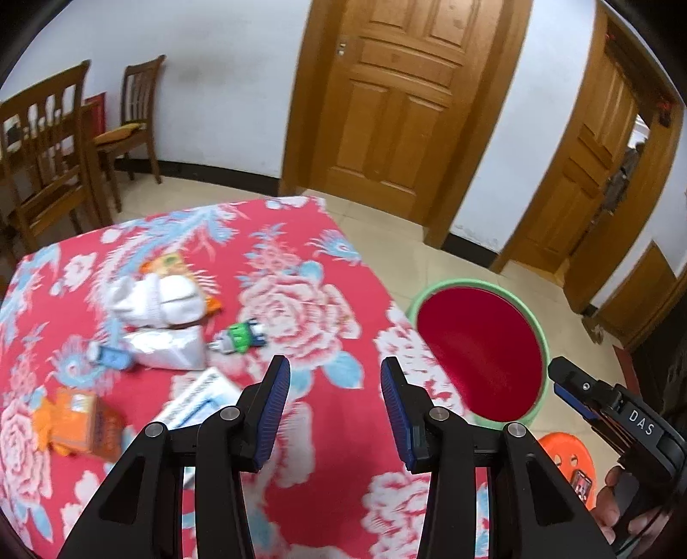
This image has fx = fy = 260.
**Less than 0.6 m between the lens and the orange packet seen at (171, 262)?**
yes

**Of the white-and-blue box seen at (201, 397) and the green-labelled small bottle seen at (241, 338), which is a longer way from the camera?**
green-labelled small bottle

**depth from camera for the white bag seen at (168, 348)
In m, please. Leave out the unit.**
0.173

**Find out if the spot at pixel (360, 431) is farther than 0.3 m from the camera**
no

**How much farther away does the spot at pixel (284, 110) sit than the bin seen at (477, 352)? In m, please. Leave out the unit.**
0.644

